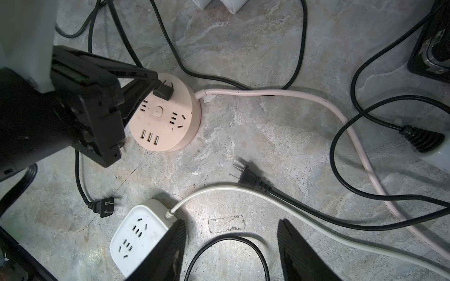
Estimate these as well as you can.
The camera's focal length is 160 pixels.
Forward gap along the tool axis between gripper tips and the black plug at pixel (x=163, y=92)? roughly 15.9 cm
What's the lateral misalignment of the black plug at pixel (x=163, y=92) relative to the jaws? 9.2 cm left
Can you tell me how I should move the hand, sideways, vertically and forward or back, to get to the peach hub at pixel (x=168, y=127)? 8.9 cm left, 0.1 cm up, 14.7 cm forward
Going by the picture from the wrist, should the gripper shift up or shift down to point at the black plug at pixel (x=163, y=92)? up
